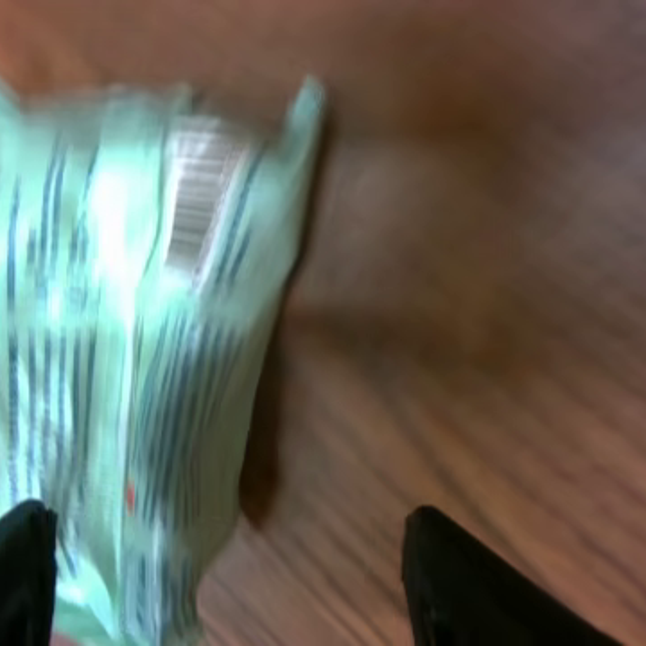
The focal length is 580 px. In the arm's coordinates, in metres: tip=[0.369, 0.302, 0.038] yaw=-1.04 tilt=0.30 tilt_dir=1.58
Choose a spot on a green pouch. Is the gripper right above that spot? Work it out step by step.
Green pouch: at (135, 203)
Where the gripper would land: (294, 420)
Error right in the image ≈ -0.028 m
Error up in the image ≈ 0.050 m
Image right, in the arm's axes = (cos(yaw), sin(yaw)) = (cos(-1.04), sin(-1.04)) = (0.506, -0.862)
Image up, in the arm's axes = (-sin(yaw), cos(yaw)) = (0.862, 0.506)
Move = error right × image right + error up × image up = -0.028 × (0.506, -0.862) + 0.050 × (0.862, 0.506) = (0.029, 0.049) m
Target = tip + move = (0.369, 0.302) + (0.029, 0.049) = (0.398, 0.351) m
Distance to move = √(0.029² + 0.049²) = 0.057 m
Lined up (within 0.02 m)? 0.057 ≥ 0.02, so no
